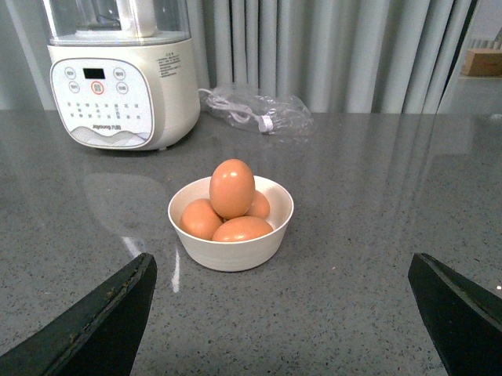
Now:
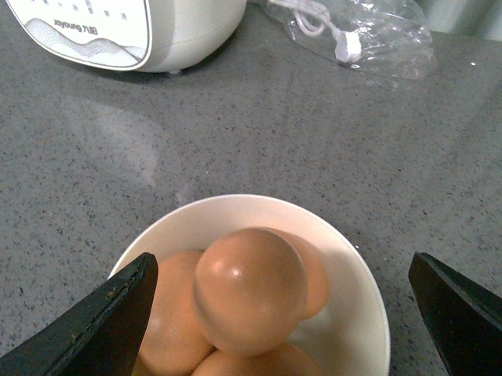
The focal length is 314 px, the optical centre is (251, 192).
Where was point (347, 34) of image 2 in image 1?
[262, 116]
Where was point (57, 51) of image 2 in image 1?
[91, 143]
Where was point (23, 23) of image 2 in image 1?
[70, 131]
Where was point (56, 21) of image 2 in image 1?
[94, 126]
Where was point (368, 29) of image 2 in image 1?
[273, 112]
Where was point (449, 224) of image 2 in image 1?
[331, 189]
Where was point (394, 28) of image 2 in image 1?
[288, 110]
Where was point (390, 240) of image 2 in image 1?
[301, 198]
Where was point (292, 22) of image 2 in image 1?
[230, 116]
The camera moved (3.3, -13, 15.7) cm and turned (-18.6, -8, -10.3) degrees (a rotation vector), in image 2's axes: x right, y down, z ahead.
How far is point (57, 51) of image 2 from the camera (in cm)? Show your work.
Same point in image 1: (91, 143)
Lens distortion: small
Corrected for the turn = (91, 143) rotated by (18.6, 8, 10.3) degrees = (148, 9)
Shift in x = 148 − 57 = 91 px
Pixels from centre = 148 − 251 = -103 px
Depth = (focal length × move right − pixels from centre × move ahead) / shift = (314 × 3.3 − (-103) × 15.7) / 91 = (1036.2 − (-1617.1)) / 91 = 2653.3 / 91 = 29.2 cm
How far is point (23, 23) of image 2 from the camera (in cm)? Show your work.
Same point in image 1: (70, 131)
Lens distortion: small
Corrected for the turn = (70, 131) rotated by (18.6, 8, 10.3) degrees = (128, -9)
Shift in x = 128 − 23 = 105 px
Pixels from centre = 128 − 251 = -123 px
Depth = (focal length × move right − pixels from centre × move ahead) / shift = (314 × 3.3 − (-123) × 15.7) / 105 = (1036.2 − (-1931.1)) / 105 = 2967.3 / 105 = 28.3 cm
